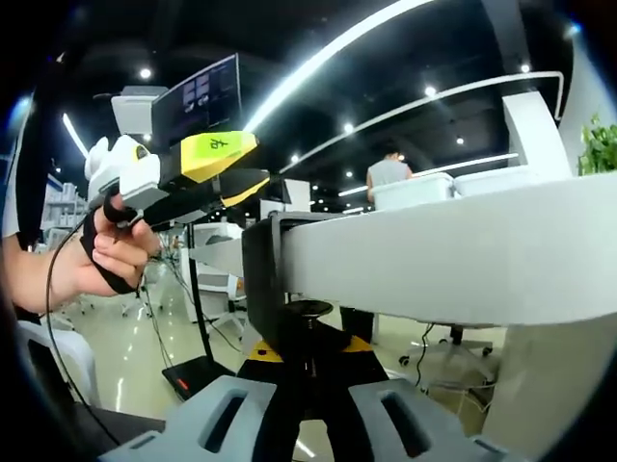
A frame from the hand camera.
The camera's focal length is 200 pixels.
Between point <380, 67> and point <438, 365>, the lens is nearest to point <438, 365>.
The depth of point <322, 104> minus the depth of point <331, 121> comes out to -0.48m.
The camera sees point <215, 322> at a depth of 1.52m.
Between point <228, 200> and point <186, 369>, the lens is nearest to point <228, 200>.
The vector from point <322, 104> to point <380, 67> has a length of 1.19m.
